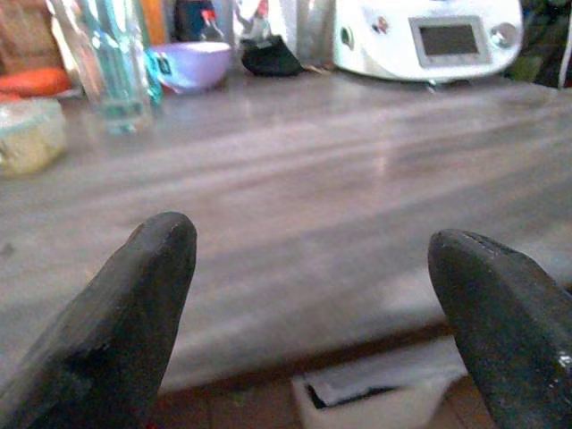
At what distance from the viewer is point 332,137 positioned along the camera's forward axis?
338 millimetres

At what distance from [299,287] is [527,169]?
8.23 inches

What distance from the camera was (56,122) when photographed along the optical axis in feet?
1.074

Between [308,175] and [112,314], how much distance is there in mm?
217

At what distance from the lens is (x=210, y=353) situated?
0.457ft

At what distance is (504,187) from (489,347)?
0.204 m

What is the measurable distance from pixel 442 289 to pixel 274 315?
78mm

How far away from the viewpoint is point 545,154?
0.291m

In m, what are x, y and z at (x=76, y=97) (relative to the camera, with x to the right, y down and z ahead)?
(-0.290, -0.158, 0.494)

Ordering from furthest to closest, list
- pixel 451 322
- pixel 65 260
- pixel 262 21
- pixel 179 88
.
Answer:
pixel 262 21
pixel 179 88
pixel 65 260
pixel 451 322

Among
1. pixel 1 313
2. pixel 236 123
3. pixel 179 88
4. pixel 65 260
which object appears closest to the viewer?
pixel 1 313

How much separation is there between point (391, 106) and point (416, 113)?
0.118 ft

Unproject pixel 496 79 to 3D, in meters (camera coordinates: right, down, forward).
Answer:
(0.294, -0.189, 0.512)

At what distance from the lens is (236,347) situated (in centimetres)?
14.1

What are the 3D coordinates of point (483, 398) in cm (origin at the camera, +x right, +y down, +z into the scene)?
(4.1, 3.9, 7.6)

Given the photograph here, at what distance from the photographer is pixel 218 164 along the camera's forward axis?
29.2cm

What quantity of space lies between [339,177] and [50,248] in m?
0.185

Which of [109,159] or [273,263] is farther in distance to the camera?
[109,159]

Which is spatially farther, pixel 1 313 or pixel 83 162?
pixel 83 162

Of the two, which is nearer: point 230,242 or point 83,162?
point 230,242

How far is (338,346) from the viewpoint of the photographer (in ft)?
0.482

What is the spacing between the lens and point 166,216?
89 millimetres

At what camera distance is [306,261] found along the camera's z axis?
18.1 centimetres
